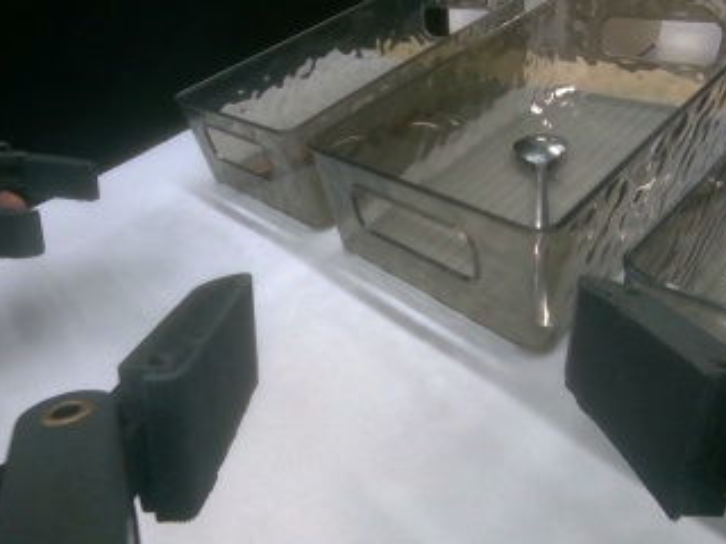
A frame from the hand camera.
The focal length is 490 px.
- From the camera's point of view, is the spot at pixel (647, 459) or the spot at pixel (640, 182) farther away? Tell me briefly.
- The spot at pixel (640, 182) is further away.
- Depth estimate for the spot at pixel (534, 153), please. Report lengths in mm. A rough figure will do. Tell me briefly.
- I'd estimate 348 millimeters.
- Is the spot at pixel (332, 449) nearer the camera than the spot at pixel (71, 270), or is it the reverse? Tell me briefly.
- Looks like the spot at pixel (332, 449).
